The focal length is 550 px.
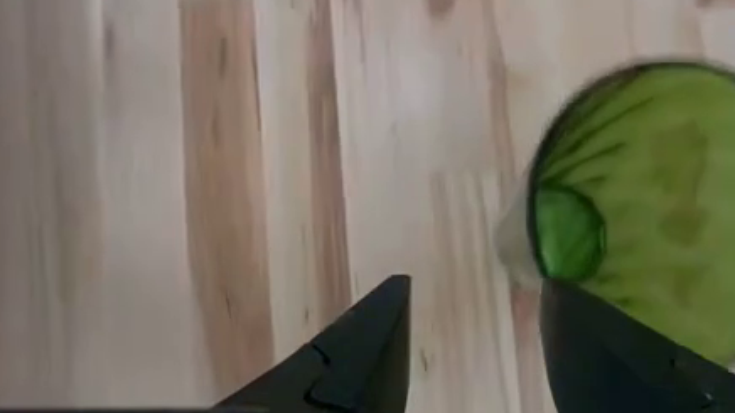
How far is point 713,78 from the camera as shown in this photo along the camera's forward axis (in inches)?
5.88

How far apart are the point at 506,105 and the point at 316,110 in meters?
0.111

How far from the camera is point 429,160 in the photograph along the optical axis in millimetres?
313

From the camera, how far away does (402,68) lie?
0.320 metres

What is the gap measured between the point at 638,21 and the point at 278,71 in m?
0.217

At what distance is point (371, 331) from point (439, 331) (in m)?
0.233

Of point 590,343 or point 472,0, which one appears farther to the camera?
point 472,0

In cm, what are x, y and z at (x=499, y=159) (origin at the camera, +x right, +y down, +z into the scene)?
(7.7, -2.7, 31.0)

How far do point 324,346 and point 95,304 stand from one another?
285mm

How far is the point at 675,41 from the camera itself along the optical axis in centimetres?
30.8

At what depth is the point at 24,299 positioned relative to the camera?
322mm

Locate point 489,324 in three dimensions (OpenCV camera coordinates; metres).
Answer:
(0.069, 0.066, 0.300)

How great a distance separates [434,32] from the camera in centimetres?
32.1

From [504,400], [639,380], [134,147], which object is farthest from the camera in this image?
[134,147]

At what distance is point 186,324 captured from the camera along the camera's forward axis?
0.314 m

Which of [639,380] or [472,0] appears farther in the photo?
[472,0]

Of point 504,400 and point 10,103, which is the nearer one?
point 504,400

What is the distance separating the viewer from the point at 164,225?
32.1 cm

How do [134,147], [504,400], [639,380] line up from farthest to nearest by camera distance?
[134,147] → [504,400] → [639,380]

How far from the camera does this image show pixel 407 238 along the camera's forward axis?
0.309 m

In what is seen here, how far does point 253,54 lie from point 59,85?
0.367 feet

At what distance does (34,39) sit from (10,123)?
0.167 ft

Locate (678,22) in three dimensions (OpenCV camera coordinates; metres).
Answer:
(0.188, -0.112, 0.309)
